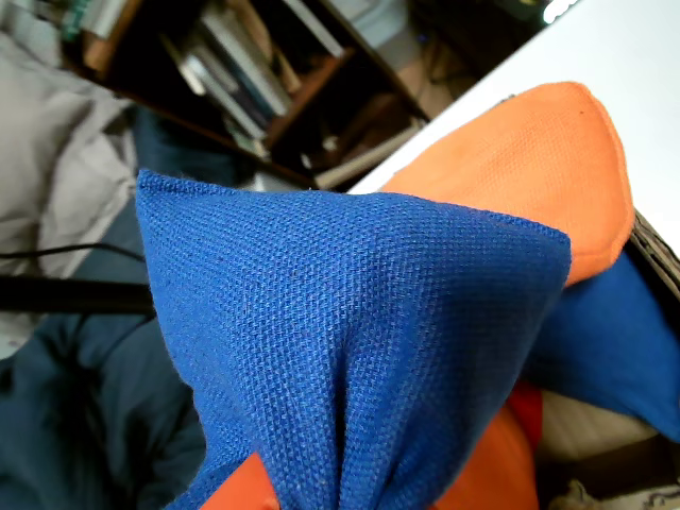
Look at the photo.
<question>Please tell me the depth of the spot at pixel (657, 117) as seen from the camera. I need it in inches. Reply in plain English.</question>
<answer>Looking through the camera, the spot at pixel (657, 117) is about 7.0 in away.</answer>
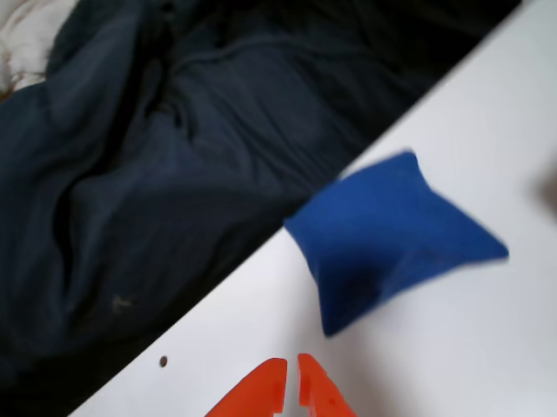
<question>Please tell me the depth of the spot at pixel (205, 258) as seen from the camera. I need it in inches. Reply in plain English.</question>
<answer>Looking through the camera, the spot at pixel (205, 258) is about 12.3 in away.</answer>
